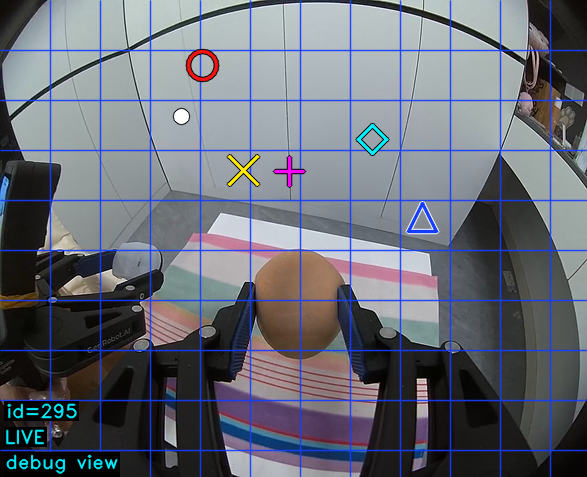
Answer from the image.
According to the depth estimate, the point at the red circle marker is 0.727 m from the camera.
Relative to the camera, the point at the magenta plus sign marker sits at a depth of 1.045 m.
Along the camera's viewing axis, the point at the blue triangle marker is 0.984 m out.
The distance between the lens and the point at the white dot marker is 0.956 m.
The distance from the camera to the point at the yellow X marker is 1.119 m.
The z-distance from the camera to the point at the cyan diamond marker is 0.799 m.
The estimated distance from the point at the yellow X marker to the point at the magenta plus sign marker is 0.253 m.
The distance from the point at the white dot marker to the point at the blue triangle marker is 1.324 m.
